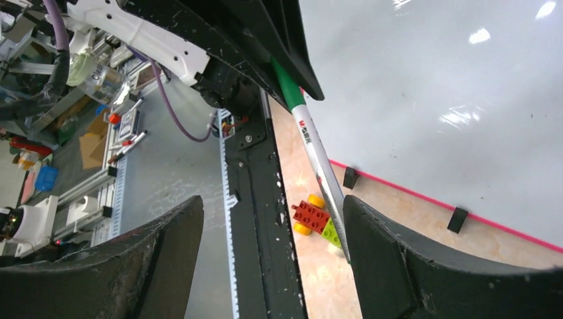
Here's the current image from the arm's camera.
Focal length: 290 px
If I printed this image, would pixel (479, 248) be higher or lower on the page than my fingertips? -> lower
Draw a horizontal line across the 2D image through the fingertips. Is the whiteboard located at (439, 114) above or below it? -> above
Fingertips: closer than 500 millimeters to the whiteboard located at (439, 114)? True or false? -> true
